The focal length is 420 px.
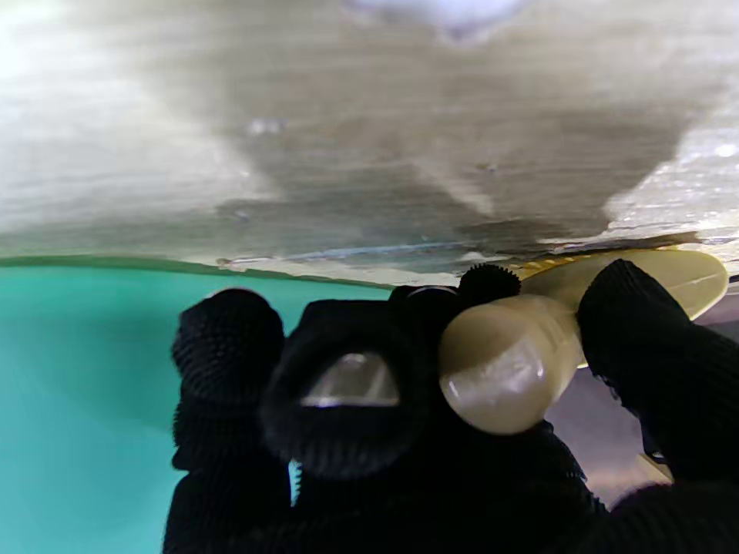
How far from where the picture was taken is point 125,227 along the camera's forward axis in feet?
0.28

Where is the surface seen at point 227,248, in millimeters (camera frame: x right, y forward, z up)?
(-33, 106, 7)

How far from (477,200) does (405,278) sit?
0.10 metres

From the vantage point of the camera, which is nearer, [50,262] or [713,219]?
[713,219]

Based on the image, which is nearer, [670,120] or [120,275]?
[670,120]

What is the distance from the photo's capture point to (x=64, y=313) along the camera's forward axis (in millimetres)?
106

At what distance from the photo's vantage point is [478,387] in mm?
64

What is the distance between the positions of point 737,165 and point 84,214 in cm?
10.6

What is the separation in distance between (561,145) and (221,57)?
1.55 inches

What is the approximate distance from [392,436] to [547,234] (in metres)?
0.06

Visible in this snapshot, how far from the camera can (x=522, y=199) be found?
0.07 meters

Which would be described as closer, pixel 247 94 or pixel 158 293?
pixel 247 94

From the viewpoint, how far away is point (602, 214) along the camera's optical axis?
0.08 metres

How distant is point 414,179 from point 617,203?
42 mm

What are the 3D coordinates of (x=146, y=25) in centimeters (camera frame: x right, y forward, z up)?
(-1.6, 3.2, 1.8)

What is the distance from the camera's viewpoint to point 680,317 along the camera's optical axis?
7.1cm

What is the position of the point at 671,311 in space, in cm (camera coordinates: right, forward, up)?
(5.6, 7.2, -0.7)

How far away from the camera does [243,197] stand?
69 millimetres

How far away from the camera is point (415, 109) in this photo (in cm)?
4.3

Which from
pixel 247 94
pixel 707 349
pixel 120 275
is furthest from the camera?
pixel 120 275

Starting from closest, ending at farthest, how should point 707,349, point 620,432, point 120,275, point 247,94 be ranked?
point 247,94 < point 707,349 < point 120,275 < point 620,432

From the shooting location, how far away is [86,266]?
11.2cm
